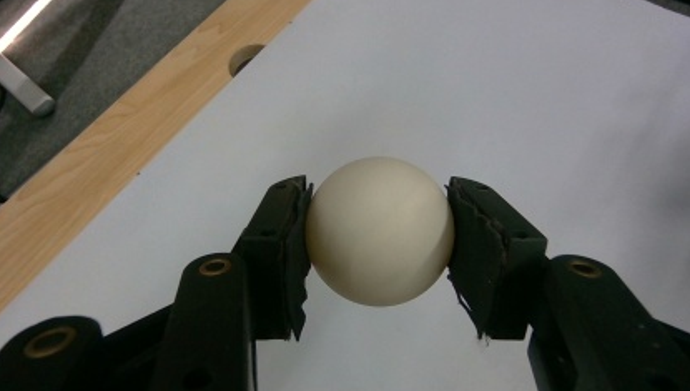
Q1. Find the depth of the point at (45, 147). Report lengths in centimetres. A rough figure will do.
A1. 108 cm

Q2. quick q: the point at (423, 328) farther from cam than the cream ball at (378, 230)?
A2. yes

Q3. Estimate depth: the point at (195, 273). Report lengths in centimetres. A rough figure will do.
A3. 7 cm

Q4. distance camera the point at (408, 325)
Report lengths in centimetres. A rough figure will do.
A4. 25 cm

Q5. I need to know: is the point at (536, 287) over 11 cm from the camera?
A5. no

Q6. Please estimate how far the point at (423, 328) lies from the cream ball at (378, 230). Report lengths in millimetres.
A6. 187 mm

